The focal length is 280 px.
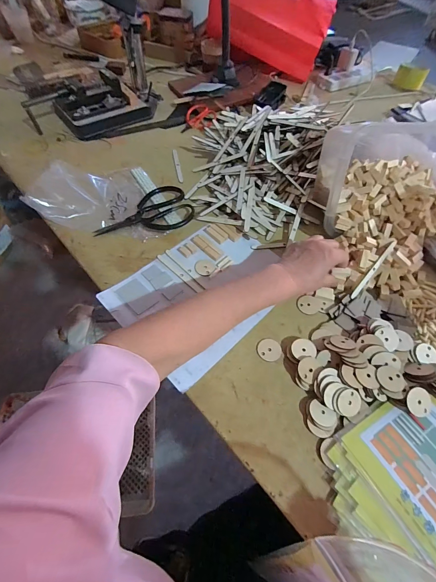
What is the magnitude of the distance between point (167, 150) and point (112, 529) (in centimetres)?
70.9

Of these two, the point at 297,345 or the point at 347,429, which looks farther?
the point at 297,345

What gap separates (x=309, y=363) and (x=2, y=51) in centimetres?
137.0

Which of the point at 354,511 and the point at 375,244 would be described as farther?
the point at 375,244

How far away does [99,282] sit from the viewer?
0.463 metres

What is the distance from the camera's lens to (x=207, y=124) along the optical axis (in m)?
0.744

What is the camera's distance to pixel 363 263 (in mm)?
456

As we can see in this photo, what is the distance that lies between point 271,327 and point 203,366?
119 mm

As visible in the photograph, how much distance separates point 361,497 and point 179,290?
1.154 ft

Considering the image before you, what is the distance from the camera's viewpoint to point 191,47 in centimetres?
94.6

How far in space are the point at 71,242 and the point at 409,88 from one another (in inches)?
43.42

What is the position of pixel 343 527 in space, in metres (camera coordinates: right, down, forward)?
(0.133, 0.251, 0.300)

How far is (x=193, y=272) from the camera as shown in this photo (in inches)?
18.85

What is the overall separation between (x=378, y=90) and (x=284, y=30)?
355 mm

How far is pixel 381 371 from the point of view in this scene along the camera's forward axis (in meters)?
0.371

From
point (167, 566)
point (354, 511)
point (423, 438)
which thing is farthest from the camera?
point (167, 566)

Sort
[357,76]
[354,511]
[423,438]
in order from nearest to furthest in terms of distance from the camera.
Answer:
[354,511], [423,438], [357,76]

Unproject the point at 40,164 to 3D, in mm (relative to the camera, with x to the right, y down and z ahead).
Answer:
(-399, -285, 635)

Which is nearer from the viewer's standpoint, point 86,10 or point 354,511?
point 354,511

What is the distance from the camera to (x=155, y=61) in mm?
1008

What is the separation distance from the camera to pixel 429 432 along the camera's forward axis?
1.132ft

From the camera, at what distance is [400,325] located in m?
0.421

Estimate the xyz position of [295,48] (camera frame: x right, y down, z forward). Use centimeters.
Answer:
(24.5, -76.8, 89.2)
